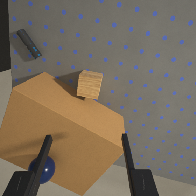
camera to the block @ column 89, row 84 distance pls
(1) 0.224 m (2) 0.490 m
(1)
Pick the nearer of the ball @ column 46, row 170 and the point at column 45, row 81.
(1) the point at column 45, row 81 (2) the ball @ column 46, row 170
(2)
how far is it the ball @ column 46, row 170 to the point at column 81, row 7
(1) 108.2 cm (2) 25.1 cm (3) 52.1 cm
(2)
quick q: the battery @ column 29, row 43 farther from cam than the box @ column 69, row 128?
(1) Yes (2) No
(1)
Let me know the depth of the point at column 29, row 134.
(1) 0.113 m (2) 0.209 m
(2)
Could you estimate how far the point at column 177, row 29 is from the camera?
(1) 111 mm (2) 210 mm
(2)
